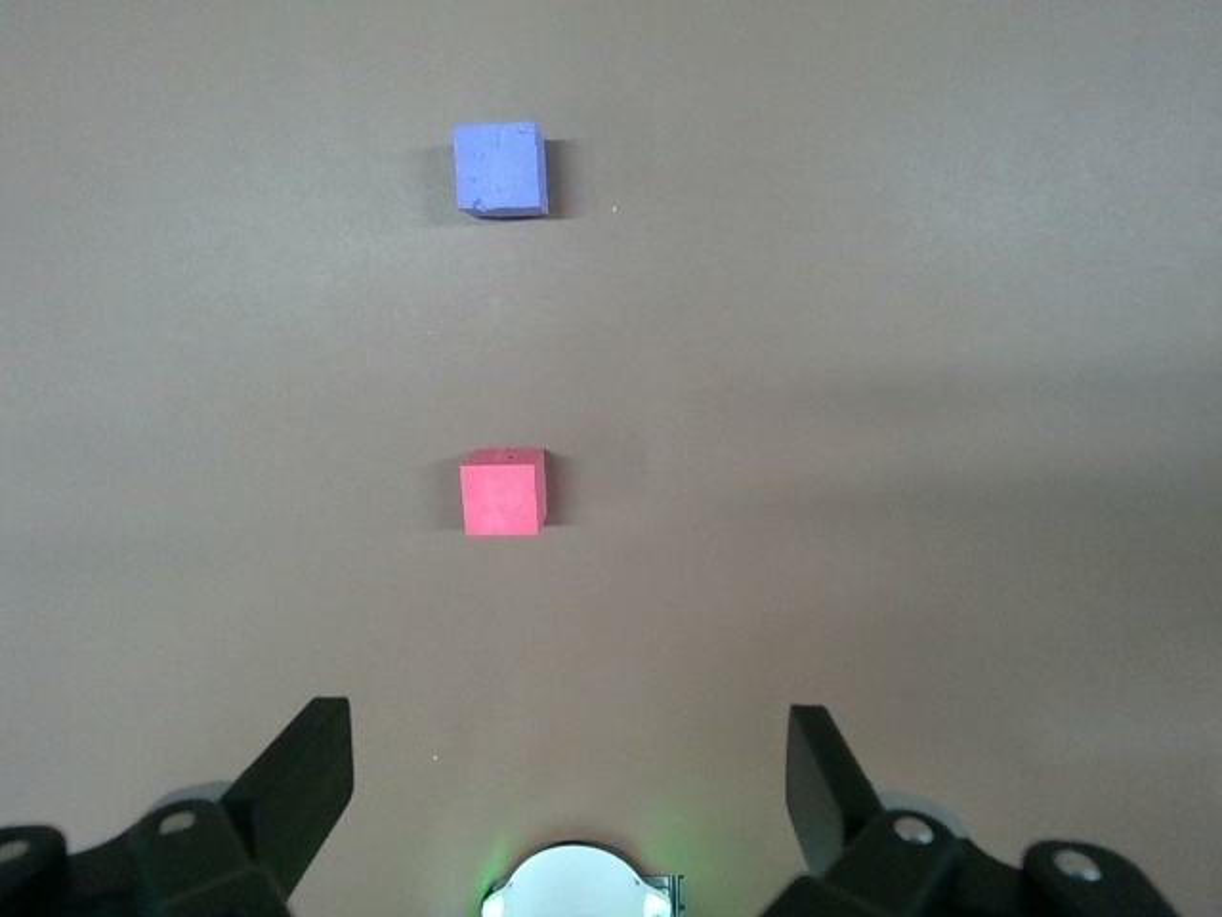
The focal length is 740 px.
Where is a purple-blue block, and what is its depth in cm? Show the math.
Position in the image: (499, 157)
Opposite edges: (497, 123), (502, 216)
Size in pixels = √((502 - 497)² + (216 - 123)²) = 93 px
Physical size ≈ 6.5 cm
Distance from the camera = focal length · physical size / size in pixels = 740 · 6.5 / 93 = 51.7 cm
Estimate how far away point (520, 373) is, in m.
0.630
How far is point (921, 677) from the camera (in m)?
0.685
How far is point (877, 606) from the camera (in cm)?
67.0
